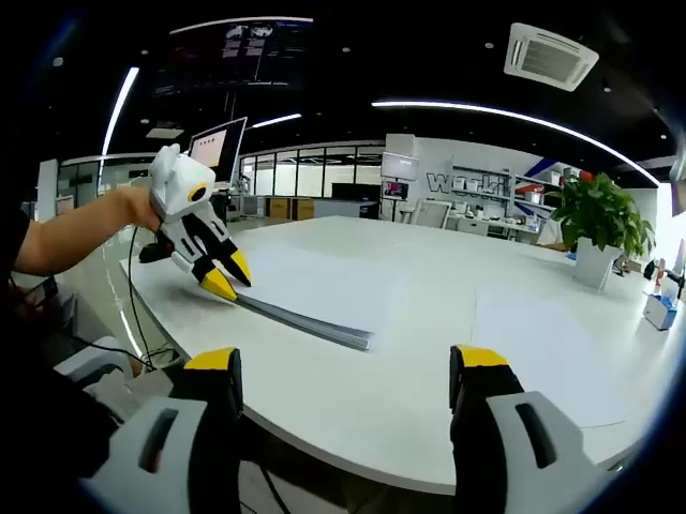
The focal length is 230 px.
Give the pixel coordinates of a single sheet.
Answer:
[547,349]

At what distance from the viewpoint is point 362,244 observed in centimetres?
64.1

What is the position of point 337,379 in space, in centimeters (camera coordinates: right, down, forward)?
(-0.5, 10.2, 16.3)

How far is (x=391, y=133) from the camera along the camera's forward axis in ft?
16.361

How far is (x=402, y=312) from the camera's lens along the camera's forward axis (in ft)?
0.908

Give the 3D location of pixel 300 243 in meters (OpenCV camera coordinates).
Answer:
(-0.116, -0.028, 0.604)

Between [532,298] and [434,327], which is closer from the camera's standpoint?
[434,327]

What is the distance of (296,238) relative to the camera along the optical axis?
2.212ft

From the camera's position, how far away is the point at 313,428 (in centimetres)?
11.3

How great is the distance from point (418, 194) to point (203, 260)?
5.513m

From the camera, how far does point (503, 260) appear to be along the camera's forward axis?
56.7 centimetres

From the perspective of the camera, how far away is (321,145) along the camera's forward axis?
5.423m

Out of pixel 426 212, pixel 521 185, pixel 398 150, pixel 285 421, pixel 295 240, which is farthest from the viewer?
pixel 398 150

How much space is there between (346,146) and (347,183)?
101.7 cm

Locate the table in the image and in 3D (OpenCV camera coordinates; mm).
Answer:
[430,397], at (67, 111, 139)

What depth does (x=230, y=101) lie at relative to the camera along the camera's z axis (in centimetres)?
65.0

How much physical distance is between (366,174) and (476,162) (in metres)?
2.810

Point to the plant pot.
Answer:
(591,263)

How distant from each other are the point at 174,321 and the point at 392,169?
326.5cm

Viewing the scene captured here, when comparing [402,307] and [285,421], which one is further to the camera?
[402,307]
